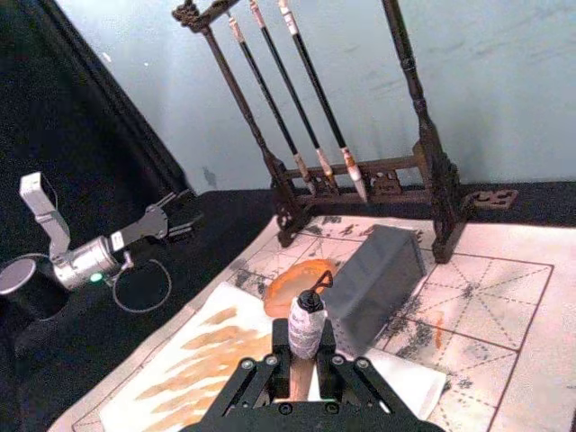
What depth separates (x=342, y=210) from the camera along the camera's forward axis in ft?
1.904

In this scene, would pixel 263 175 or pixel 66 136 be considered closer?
pixel 263 175

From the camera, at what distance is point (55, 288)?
50.4 centimetres

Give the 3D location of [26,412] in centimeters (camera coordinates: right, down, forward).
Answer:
(-40.1, 30.4, 54.5)

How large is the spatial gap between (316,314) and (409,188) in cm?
45.9

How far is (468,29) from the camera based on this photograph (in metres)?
0.376

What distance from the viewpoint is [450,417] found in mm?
254

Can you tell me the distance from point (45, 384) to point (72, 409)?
0.137 m

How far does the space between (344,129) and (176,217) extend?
625 mm

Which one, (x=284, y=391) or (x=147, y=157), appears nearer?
(x=284, y=391)

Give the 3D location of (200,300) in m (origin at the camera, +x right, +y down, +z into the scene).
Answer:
(-0.138, 0.135, 0.572)

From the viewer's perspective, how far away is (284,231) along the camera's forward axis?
1.855 feet

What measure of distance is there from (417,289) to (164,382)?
1.063 feet

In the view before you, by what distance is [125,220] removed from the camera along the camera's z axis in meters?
1.062

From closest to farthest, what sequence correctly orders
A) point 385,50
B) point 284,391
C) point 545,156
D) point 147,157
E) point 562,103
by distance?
point 284,391
point 562,103
point 545,156
point 385,50
point 147,157

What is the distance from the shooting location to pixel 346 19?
0.457 m

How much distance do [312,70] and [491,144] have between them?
0.797 ft

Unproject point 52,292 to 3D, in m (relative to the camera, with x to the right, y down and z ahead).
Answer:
(-0.332, 0.109, 0.500)

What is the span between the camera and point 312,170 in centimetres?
49.3

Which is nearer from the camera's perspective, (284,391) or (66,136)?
(284,391)

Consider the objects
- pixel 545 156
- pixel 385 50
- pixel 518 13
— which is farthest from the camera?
pixel 385 50

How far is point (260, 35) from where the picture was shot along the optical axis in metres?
0.570

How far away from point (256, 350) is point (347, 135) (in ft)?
1.192
